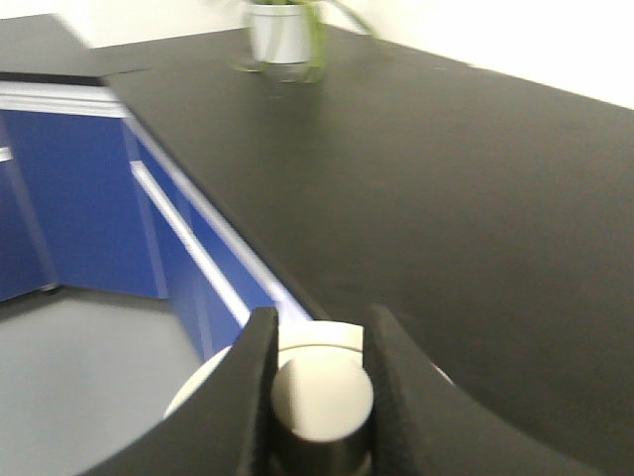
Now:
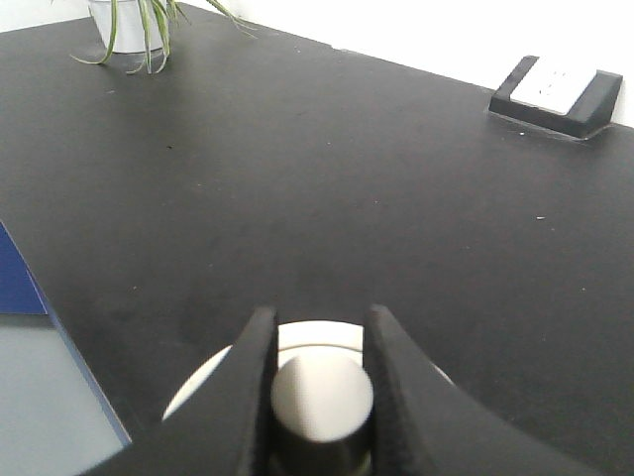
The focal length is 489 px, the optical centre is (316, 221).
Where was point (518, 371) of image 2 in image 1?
out of view
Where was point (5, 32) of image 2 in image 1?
[162, 39]
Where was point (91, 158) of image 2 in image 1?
[277, 154]
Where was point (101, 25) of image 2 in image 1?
[260, 36]
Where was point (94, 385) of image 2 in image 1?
hidden
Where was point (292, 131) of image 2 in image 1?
[455, 142]
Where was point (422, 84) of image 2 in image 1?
[575, 106]
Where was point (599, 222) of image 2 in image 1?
out of view
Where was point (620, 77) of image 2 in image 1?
out of view
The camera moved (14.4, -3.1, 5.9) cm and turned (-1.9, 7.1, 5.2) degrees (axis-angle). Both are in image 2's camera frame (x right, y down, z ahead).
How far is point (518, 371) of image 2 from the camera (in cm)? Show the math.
Match in image 1: out of view, so can't triangulate
Estimated depth ≈ 36.3 cm
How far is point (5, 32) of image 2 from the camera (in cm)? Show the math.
Match in image 1: (162, 39)
Lens distortion: small
With the camera's turn undone = (162, 39) rotated by (1.9, -7.1, -5.2) degrees = (72, 29)
Parallax in x = 72 − 5 = 67 px
Pixels from centre = 72 − 316 = -244 px
Depth = (focal length × move right − pixels from centre × move ahead) ÷ parallax = (489 × 14.4 − (-244) × 5.9) ÷ 67 = (7041.6 − (-1439.6)) ÷ 67 = 8481.2 ÷ 67 = 126.6 cm
